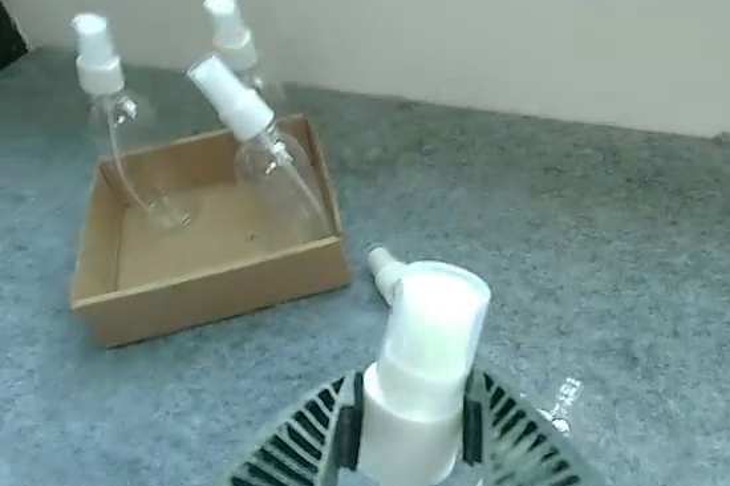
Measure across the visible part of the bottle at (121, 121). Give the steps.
True size ≈ 14.5 cm
Edge pixels: (73, 21), (172, 227)
Size in the image = √((172 − 73)² + (227 − 21)²) = 229 px
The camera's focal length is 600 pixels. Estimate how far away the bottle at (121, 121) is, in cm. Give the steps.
Depth = focal length × true size ÷ size in the image = 600 × 14.5 ÷ 229 = 38.0 cm
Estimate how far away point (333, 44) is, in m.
0.517
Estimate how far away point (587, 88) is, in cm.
46.2
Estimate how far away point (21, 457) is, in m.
0.311
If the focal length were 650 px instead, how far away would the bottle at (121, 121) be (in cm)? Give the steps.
Depth = focal length × true size ÷ size in the image = 650 × 14.5 ÷ 229 = 41.2 cm
